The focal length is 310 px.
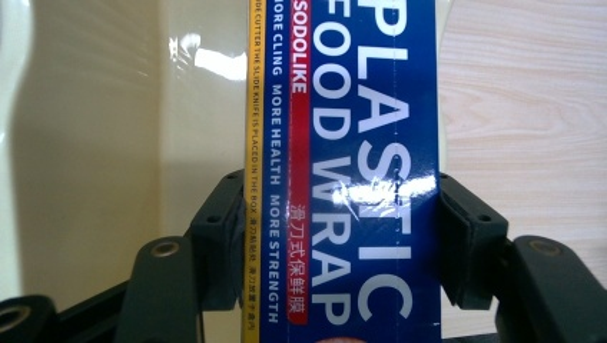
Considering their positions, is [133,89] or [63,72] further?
[133,89]

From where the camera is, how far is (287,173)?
0.272ft

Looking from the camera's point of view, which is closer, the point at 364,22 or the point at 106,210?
the point at 364,22

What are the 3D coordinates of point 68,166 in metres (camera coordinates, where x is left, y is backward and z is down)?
(0.099, -0.129, -0.002)

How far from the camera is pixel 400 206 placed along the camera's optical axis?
0.275 ft

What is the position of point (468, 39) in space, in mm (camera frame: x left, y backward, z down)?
(-152, -285, -123)

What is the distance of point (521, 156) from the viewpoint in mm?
319

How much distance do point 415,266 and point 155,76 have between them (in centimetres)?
22.7

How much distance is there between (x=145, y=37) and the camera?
21.6 centimetres

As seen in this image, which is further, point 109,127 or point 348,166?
point 109,127

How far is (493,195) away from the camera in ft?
1.051

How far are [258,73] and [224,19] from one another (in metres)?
0.192

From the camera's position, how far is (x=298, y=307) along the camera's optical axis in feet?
0.260

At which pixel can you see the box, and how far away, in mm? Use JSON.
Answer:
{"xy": [344, 143], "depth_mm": 84}

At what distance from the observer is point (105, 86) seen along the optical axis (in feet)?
0.528

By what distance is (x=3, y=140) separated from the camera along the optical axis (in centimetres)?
9.8

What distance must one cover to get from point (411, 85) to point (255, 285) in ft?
0.226

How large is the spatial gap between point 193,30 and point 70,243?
17.9cm
